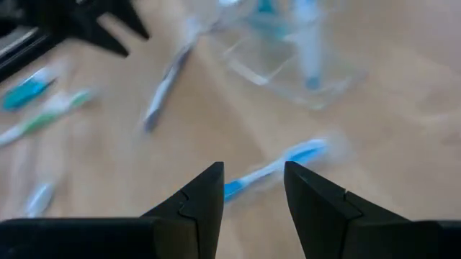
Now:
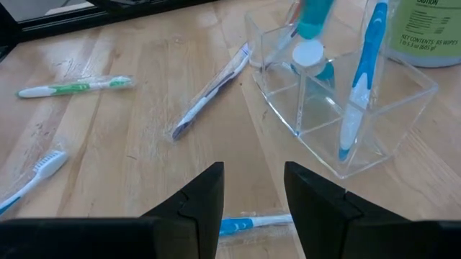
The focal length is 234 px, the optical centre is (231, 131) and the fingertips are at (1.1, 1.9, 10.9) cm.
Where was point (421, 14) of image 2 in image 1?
out of view
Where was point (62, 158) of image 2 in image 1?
[49, 188]
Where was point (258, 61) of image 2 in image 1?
[207, 25]
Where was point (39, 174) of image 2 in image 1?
[33, 210]
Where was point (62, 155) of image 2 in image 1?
[48, 186]
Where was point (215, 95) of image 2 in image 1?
[176, 73]
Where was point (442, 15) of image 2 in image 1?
out of view
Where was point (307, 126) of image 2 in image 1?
[271, 69]
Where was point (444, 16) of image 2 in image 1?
out of view
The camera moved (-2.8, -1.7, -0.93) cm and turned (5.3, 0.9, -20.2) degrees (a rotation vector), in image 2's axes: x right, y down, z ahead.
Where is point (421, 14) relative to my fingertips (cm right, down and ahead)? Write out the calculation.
In image 1: out of view, so can't triangulate
Estimated depth ~ 23.7 cm
Right of the camera ~ 19.5 cm
Down from the camera ~ -12.0 cm
From the fingertips = (right, down, depth) - fingertips = (19.5, -12.0, 23.7) - (1.1, 1.9, 10.9) = (18.4, -13.9, 12.8) cm
Is that point where the fingertips would close? no
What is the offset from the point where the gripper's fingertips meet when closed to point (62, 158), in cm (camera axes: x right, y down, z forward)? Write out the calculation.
In image 1: (49, 188)
Lens distortion: small
With the camera's turn undone = (49, 188) rotated by (-5.3, -0.9, 20.2) degrees = (28, 142)
Parallax in x = 28 - 62 = -34 px
Pixels from centre = 28 - 231 = -203 px
Depth = (focal length * move right - pixels from centre * move ahead) / parallax = (234 * (-2.8) - (-203) * (-0.93)) / (-34) = (-655.2 - 188.79) / (-34) = -843.99 / (-34) = 24.8 cm
Right of the camera ~ -18.2 cm
Down from the camera ~ 3.0 cm
From the fingertips = (right, down, depth) - fingertips = (-18.2, 3.0, 24.8) - (1.1, 1.9, 10.9) = (-19.3, 1.1, 13.9) cm
Is that point where the fingertips would close? no
